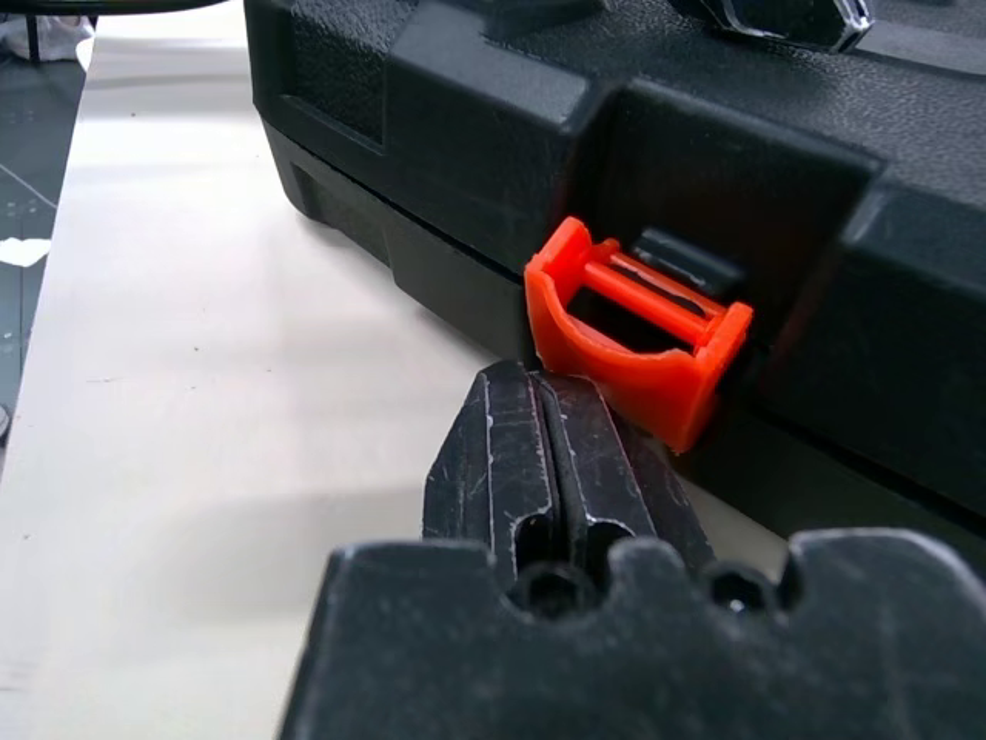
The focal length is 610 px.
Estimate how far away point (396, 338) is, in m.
0.132
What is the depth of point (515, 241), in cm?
9.0
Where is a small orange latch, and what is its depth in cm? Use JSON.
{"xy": [663, 389], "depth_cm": 7.8}
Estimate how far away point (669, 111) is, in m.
0.076
